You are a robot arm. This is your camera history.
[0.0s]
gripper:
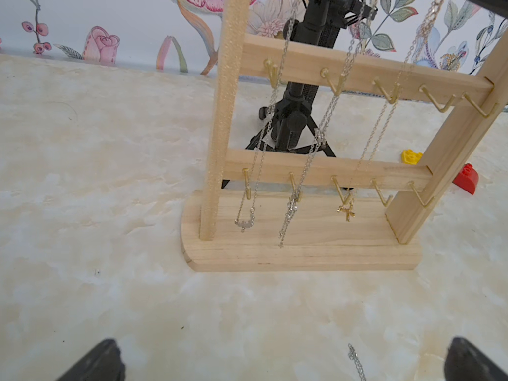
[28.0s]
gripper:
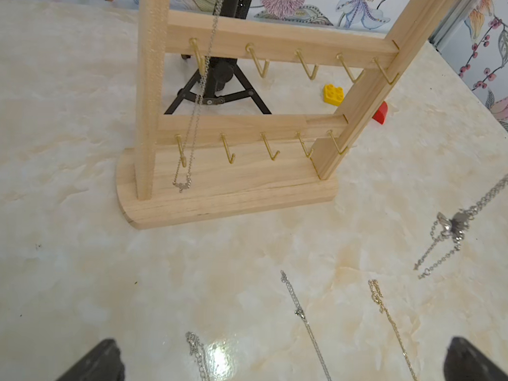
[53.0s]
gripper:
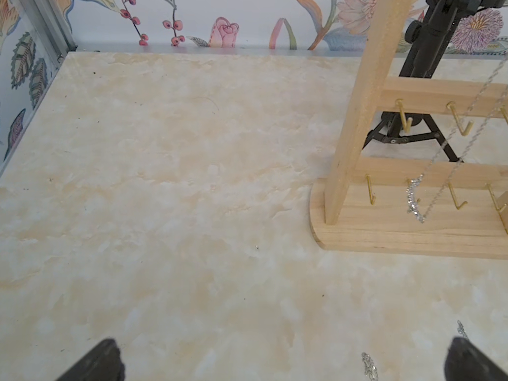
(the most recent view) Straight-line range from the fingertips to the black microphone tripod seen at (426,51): 33 cm.
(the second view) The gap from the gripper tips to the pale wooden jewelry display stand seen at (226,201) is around 26 cm.
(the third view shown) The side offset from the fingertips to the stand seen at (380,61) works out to 6 cm to the right.
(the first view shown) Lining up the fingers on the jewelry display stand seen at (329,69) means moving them 3 cm to the right and 4 cm up.
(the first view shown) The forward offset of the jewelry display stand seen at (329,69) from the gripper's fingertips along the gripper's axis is 17 cm.
